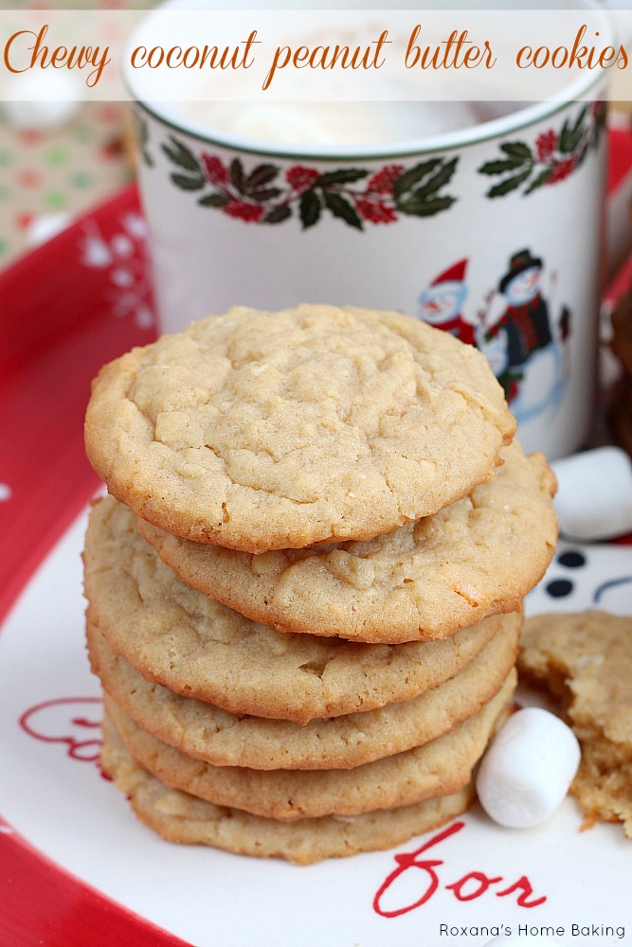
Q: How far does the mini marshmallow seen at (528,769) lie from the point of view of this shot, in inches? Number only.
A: 11.5
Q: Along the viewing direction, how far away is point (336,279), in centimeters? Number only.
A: 33.8
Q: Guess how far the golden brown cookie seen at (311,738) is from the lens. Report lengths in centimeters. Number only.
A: 28.2
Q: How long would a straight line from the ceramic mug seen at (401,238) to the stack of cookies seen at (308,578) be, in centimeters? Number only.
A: 8.7
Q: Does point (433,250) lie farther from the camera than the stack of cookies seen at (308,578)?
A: yes
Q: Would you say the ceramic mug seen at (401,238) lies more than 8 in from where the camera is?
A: yes
